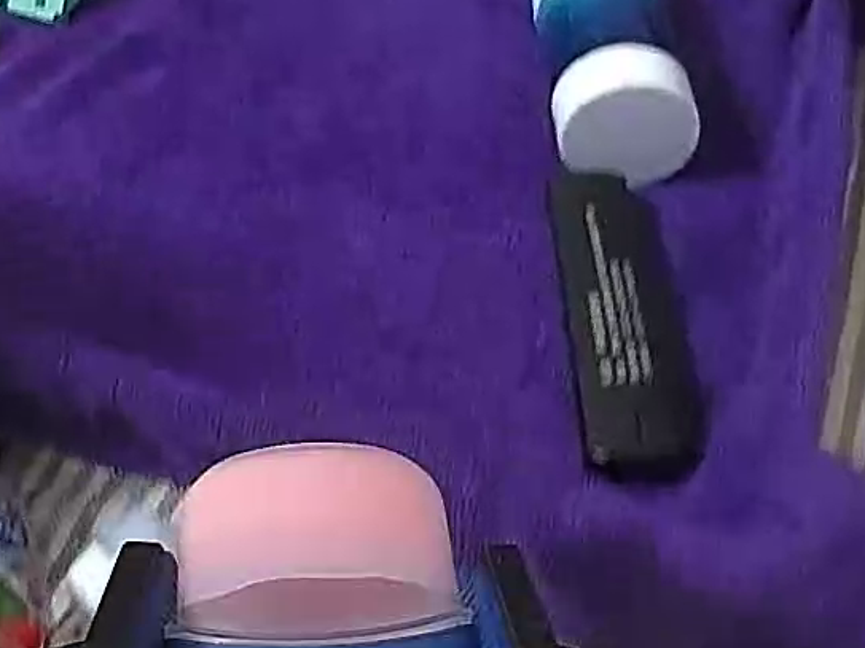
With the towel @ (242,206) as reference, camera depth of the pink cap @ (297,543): closer.
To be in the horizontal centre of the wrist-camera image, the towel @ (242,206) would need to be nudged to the right.
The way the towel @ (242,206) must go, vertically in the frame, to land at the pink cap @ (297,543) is down.
